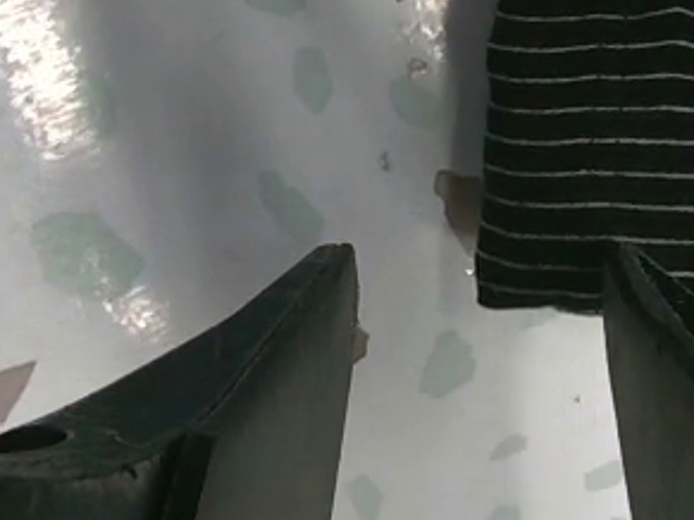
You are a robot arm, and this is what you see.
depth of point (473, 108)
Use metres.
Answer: Around 0.169 metres.
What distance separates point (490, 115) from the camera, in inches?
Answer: Around 6.1 inches.
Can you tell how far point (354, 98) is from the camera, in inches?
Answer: Around 6.5 inches.
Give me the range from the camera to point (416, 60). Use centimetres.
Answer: Around 16.4 centimetres.
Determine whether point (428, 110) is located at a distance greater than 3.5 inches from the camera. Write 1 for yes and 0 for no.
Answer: 1
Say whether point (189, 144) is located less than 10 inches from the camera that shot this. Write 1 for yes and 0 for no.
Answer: 1
